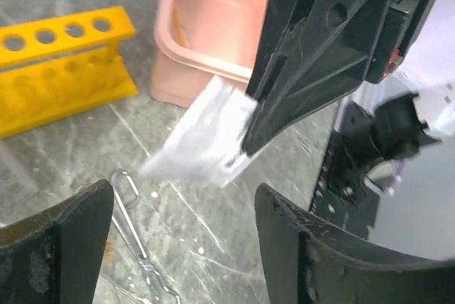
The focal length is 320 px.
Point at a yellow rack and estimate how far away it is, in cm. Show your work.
Position in the image: (4, 79)
Endpoints: (8, 27), (27, 129)
Apparent span = sqrt((27 - 8)**2 + (129 - 27)**2) = 104 px
Real span ~ 11.5 cm
Distance from the camera = focal length * real span / apparent span = 320 * 11.5 / 104 = 35.4 cm
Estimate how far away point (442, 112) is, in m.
0.411
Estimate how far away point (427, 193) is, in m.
0.613
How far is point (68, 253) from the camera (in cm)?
9.7
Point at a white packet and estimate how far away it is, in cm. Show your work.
Position in the image: (200, 155)
Endpoints: (185, 179), (250, 97)
Apparent span = sqrt((250 - 185)**2 + (179 - 97)**2) = 105 px
Real span ~ 5.3 cm
Distance from the camera = focal length * real span / apparent span = 320 * 5.3 / 105 = 16.2 cm
